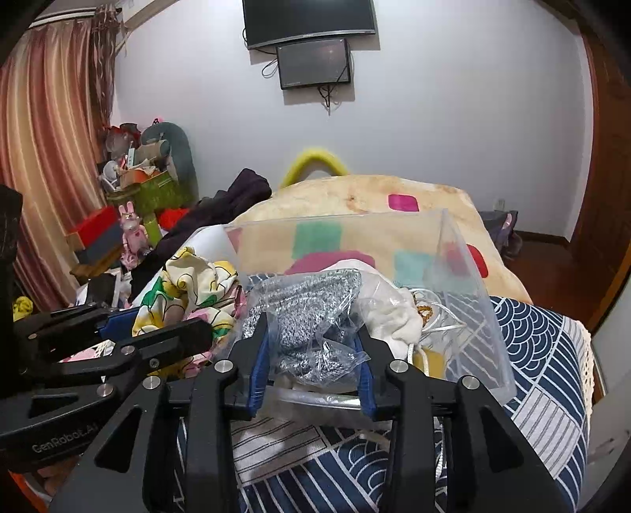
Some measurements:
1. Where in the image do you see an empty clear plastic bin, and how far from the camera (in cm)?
Not in view
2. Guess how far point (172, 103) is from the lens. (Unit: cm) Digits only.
127
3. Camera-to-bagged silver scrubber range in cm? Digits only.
11
